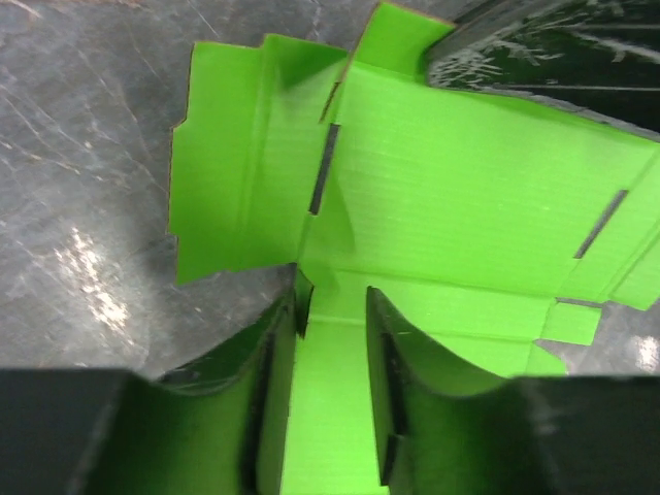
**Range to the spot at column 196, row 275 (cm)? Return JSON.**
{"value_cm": 13.5}

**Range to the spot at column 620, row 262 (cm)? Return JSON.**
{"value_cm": 18.1}

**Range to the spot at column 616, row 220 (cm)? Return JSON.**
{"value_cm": 16.8}

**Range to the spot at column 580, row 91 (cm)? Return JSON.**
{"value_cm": 11.2}

